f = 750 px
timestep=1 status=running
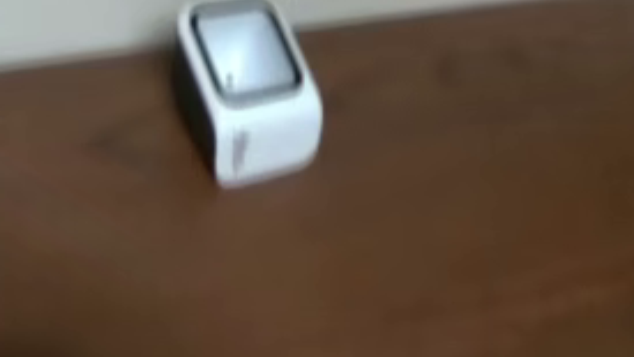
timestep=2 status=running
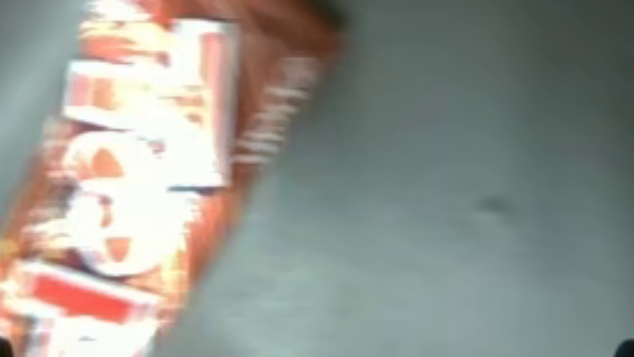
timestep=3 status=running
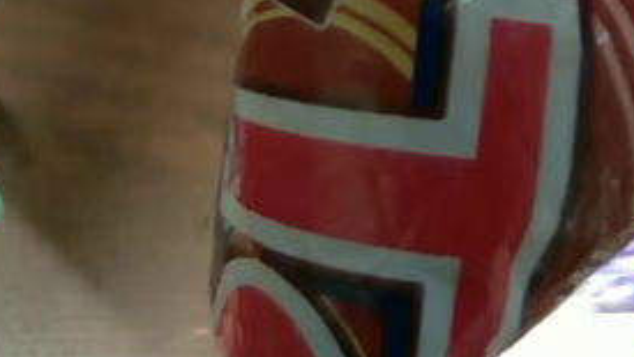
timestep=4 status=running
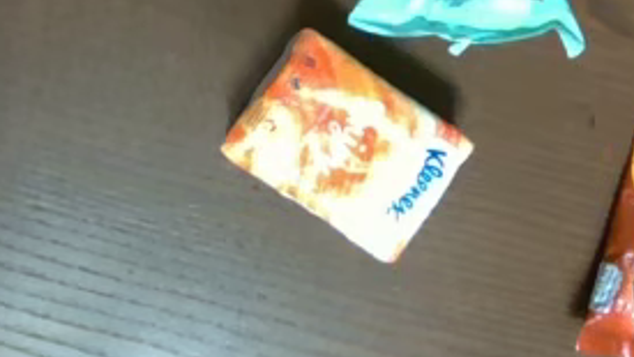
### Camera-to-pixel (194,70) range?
around 0.276 m

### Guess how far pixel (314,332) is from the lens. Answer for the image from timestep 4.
around 0.300 m

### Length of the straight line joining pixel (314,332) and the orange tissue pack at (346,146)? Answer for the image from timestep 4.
around 0.084 m

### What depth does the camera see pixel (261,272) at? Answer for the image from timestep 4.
around 0.293 m

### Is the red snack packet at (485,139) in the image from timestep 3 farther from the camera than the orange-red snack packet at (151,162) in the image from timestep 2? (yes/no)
no

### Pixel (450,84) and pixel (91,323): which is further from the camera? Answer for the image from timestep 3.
pixel (91,323)

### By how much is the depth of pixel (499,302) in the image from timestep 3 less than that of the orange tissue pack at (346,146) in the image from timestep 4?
0.193 m

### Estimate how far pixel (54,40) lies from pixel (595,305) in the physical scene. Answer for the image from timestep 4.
around 0.230 m

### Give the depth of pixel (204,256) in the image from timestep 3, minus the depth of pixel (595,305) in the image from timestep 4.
-0.046 m

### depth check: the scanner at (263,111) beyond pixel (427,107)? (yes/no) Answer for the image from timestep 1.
no

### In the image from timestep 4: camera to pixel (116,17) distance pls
around 0.269 m

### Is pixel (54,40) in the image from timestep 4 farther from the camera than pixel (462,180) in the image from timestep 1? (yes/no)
no

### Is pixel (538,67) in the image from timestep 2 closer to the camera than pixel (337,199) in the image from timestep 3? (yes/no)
no

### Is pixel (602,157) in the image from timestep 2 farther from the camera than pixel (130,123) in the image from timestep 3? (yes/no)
no

